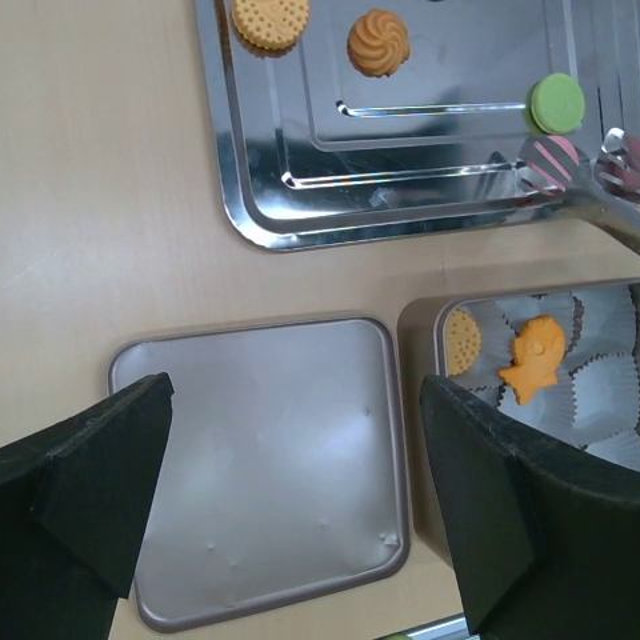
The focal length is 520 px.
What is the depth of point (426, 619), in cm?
38.1
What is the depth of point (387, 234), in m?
0.351
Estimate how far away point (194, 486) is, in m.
0.329
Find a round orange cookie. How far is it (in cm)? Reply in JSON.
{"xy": [379, 40], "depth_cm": 34.0}
